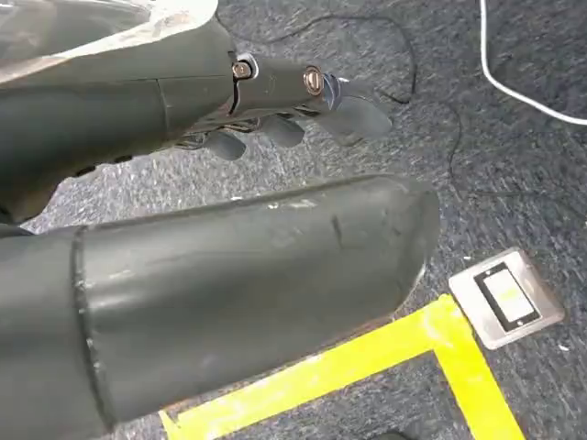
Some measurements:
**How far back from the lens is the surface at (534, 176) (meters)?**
roughly 0.607 meters

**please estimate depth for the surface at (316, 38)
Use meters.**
roughly 0.788 meters

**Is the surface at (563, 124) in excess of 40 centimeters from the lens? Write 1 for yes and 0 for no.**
1

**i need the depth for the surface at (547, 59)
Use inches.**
roughly 25.4 inches

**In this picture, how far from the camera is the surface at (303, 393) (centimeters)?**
roughly 63.3 centimeters

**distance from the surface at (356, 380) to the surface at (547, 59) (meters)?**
roughly 0.611 meters

